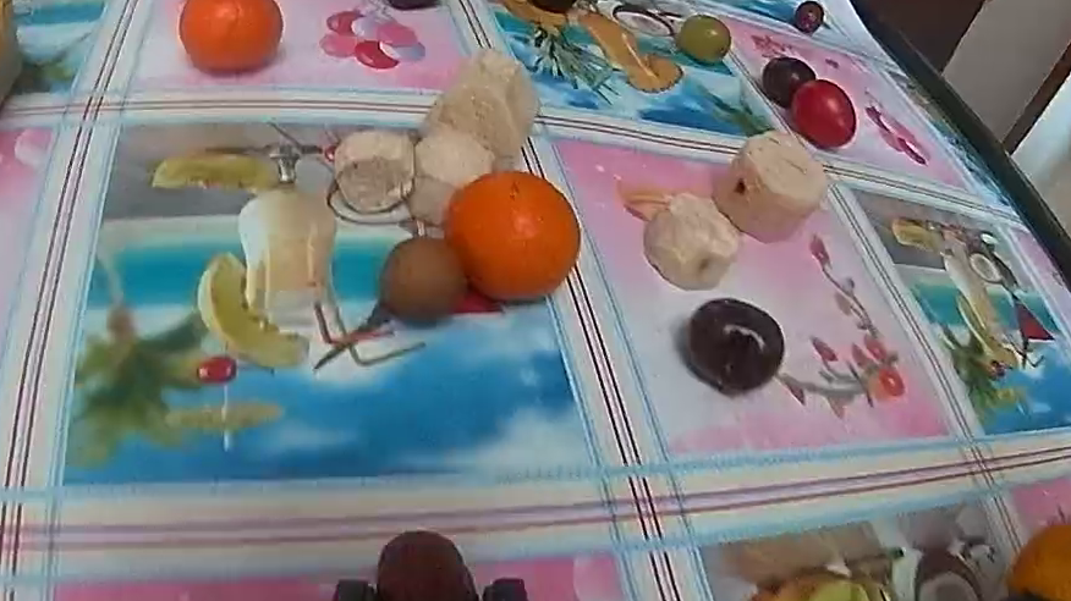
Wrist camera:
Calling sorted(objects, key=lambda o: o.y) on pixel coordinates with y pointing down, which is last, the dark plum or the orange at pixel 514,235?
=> the dark plum
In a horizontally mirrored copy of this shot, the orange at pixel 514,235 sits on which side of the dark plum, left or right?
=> right
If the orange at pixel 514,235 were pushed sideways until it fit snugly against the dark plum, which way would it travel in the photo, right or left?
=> right
